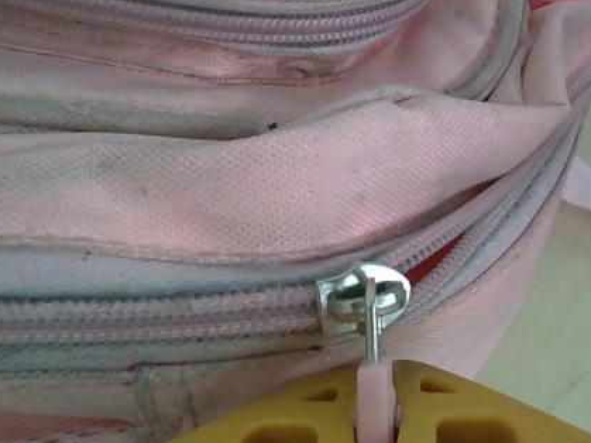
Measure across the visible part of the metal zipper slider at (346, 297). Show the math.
Physical size ≈ 1.4 cm
Edge pixels: (318, 287), (399, 316)
Size in pixels = √((399 - 318)² + (316 - 287)²) = 86 px
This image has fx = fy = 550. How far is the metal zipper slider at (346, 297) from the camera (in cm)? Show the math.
Distance = focal length × physical size / size in pixels = 550 × 1.4 / 86 = 9.0 cm
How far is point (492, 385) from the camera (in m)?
0.218
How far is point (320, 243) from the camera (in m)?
0.089
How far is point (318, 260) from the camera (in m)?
0.090
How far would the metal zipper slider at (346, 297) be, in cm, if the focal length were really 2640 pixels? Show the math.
Distance = focal length × physical size / size in pixels = 2640 × 1.4 / 86 = 43.0 cm
